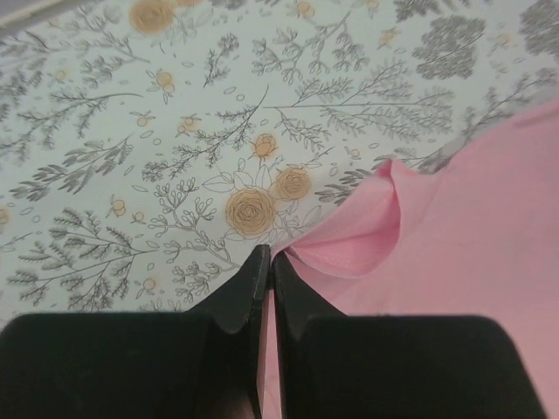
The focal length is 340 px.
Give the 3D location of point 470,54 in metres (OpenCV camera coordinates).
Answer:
(0.169, -0.135, 0.289)

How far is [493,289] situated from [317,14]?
0.270 meters

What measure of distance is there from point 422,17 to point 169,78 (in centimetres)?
22.7

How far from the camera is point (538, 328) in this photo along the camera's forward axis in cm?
25.1

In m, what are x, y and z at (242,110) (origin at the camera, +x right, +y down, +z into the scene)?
(-0.025, -0.086, 0.288)

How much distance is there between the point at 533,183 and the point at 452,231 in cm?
7.7

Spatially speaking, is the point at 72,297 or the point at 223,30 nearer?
the point at 72,297

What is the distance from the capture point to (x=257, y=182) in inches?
10.90

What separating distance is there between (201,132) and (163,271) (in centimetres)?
11.8

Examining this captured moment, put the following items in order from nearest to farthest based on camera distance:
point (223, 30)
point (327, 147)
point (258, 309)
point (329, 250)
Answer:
point (258, 309) → point (329, 250) → point (327, 147) → point (223, 30)

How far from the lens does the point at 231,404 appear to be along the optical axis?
5.2 cm

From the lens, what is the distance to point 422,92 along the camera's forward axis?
0.285 meters

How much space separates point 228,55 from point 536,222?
0.284 m

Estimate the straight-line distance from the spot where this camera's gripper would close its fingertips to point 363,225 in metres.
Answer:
0.123

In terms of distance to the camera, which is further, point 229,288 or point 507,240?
point 507,240

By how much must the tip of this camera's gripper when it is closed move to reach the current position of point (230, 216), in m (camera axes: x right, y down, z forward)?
(-0.032, -0.015, 0.123)

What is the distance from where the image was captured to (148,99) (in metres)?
0.293

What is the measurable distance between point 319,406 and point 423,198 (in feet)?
0.838

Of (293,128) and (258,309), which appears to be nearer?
(258,309)

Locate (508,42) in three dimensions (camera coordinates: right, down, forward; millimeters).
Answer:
(202, -146, 290)

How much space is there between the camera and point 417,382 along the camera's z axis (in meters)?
0.029

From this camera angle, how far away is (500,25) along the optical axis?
0.293 meters

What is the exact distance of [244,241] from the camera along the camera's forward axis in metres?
0.269

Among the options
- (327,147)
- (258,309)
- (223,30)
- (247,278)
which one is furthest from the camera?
(223,30)

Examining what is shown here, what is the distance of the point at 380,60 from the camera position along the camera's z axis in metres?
0.291

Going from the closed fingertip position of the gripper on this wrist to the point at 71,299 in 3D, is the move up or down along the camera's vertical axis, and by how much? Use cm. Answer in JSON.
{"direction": "down", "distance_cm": 5.0}

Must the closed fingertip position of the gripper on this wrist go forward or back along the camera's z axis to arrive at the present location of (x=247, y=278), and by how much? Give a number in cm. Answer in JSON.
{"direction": "back", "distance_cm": 4.6}
